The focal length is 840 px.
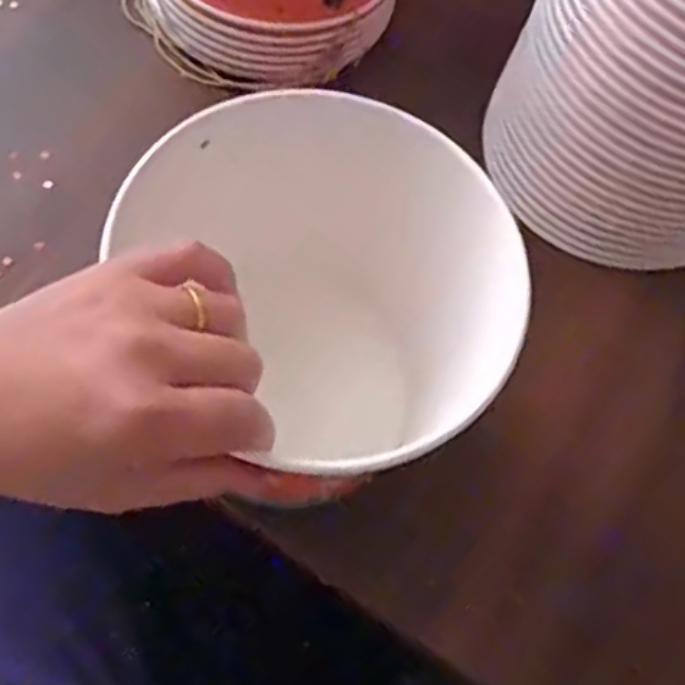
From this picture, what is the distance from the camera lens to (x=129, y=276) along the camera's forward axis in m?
0.287

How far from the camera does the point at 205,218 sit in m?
0.353

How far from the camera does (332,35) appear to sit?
0.489 meters

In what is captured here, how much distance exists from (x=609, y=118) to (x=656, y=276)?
0.353 ft

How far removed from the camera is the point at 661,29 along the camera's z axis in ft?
1.313

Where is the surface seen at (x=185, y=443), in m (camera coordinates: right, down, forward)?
(-0.051, 0.031, 0.268)

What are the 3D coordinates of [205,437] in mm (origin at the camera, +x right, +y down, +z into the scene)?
(-45, 30, 271)

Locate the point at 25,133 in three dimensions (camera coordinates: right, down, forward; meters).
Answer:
(-0.190, -0.125, 0.476)

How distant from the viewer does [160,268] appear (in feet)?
0.958

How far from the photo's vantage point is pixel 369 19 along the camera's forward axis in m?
0.516

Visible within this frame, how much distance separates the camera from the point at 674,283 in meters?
0.503

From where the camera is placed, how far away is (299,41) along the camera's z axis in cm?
49.1

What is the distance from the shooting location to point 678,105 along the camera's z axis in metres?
0.422
